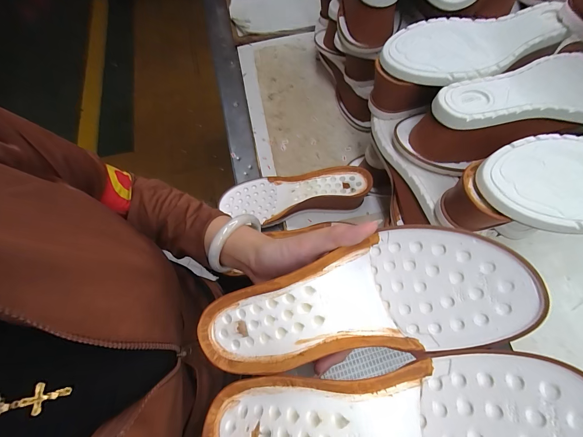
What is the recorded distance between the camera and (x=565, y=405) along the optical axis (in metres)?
0.139

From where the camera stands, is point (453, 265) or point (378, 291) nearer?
point (453, 265)

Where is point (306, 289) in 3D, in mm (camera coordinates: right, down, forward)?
(12, 57, 215)

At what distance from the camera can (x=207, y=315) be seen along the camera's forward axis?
0.233m

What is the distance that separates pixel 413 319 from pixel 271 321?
0.108 m

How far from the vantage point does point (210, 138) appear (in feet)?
6.370

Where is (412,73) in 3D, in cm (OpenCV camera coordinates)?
(12.2, -14.8, 27.4)

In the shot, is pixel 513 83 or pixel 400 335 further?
pixel 513 83

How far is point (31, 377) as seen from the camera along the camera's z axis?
153mm

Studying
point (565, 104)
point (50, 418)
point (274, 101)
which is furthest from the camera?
point (274, 101)

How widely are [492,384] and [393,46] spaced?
1.021 ft

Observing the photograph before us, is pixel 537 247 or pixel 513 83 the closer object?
pixel 513 83

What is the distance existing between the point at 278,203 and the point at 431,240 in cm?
27.9

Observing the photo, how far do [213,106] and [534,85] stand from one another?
1.844m

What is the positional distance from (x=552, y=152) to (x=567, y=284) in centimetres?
27.3

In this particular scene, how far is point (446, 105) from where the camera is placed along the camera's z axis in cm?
24.9

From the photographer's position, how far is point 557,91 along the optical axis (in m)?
0.259

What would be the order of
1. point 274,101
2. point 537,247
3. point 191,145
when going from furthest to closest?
point 191,145 → point 274,101 → point 537,247

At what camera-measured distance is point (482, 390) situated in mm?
164

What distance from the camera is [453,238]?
0.181 meters

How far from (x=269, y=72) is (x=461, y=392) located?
0.597 metres

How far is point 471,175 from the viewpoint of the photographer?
24.0 centimetres

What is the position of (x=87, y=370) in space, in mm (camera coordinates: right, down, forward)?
(-130, 97, 173)
